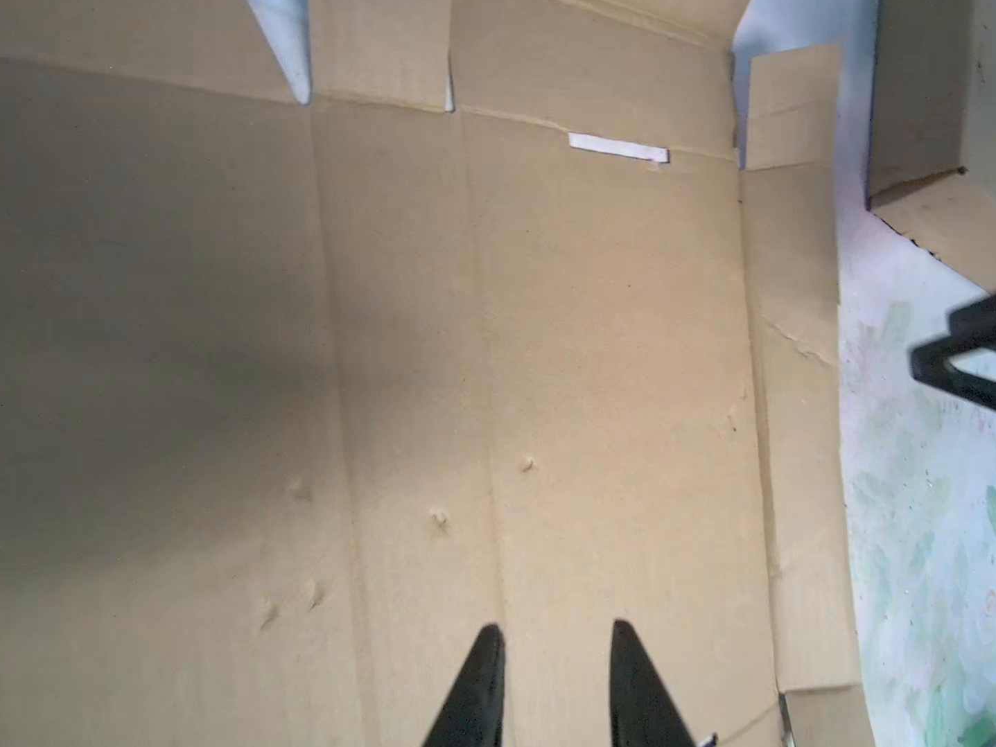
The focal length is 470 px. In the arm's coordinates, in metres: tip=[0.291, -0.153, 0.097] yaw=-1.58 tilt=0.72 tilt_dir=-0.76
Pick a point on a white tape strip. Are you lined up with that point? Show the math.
White tape strip: pixel (591, 143)
Where the gripper would land, going straight down: (422, 534)
Gap right in the image: about 0.073 m
Gap up in the image: about 0.152 m
Image right, in the arm's axes = (cos(yaw), sin(yaw)) = (cos(-1.58), sin(-1.58)) = (-0.009, -1.000)
Image up, in the arm's axes = (-sin(yaw), cos(yaw)) = (1.000, -0.009)
Move = gap right * image right + gap up * image up = 0.073 * (-0.009, -1.000) + 0.152 * (1.000, -0.009) = (0.151, -0.074) m
Target = tip + move = (0.291, -0.153) + (0.151, -0.074) = (0.442, -0.227) m
Distance to move = sqrt(0.151^2 + (-0.074)^2) = 0.168 m
Lined up (within 0.02 m)? 0.168 >= 0.02, so no
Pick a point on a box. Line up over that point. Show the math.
Box: pixel (988, 117)
Where the gripper would land, going straight down: (422, 534)
Gap right in the image: about 0.341 m
Gap up in the image: about 0.211 m
Image right, in the arm's axes = (cos(yaw), sin(yaw)) = (cos(-1.58), sin(-1.58)) = (-0.009, -1.000)
Image up, in the arm's axes = (-sin(yaw), cos(yaw)) = (1.000, -0.009)
Move = gap right * image right + gap up * image up = 0.341 * (-0.009, -1.000) + 0.211 * (1.000, -0.009) = (0.208, -0.343) m
Target = tip + move = (0.291, -0.153) + (0.208, -0.343) = (0.499, -0.496) m
Distance to move = sqrt(0.208^2 + (-0.343)^2) = 0.401 m
Lined up to begin with (within 0.02 m)? 0.401 >= 0.02, so no
